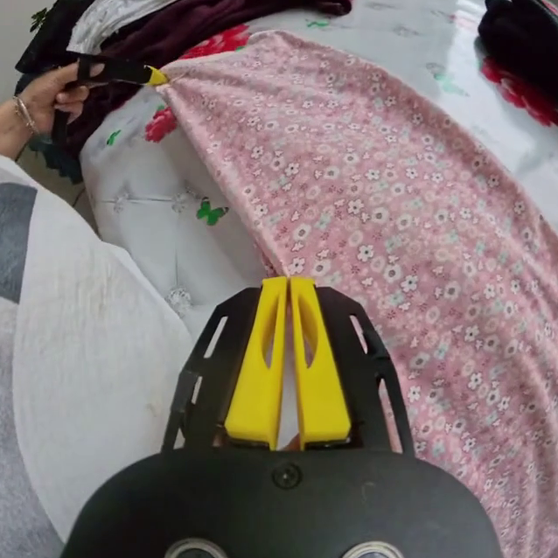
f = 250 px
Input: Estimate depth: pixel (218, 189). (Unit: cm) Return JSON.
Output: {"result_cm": 27.4}
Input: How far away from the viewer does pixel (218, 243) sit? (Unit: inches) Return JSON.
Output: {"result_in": 10.2}
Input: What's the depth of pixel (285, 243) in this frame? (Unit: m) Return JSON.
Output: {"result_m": 0.234}
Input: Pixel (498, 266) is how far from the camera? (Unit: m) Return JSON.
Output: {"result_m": 0.163}
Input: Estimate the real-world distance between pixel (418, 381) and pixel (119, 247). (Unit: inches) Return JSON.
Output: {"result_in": 15.3}
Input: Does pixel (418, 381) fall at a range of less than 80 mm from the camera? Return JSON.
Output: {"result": false}
